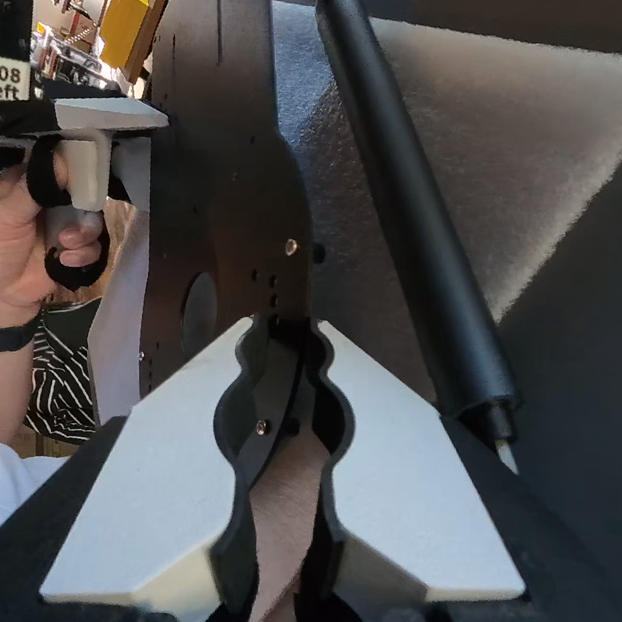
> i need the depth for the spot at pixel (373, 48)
0.155 m
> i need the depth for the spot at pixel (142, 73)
2.408 m
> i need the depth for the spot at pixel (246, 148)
0.182 m
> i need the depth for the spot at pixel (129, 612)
0.057 m
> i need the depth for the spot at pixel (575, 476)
0.094 m
